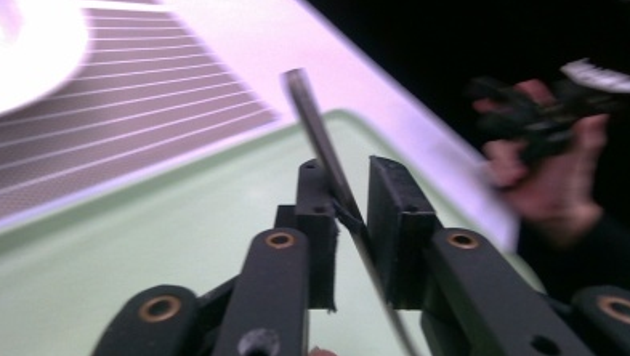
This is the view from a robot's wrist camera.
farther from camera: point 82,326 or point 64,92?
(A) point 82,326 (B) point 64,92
B
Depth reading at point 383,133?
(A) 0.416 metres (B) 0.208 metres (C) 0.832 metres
A
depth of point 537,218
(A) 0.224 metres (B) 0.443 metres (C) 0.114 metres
B
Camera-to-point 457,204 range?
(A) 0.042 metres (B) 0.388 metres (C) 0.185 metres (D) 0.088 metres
B
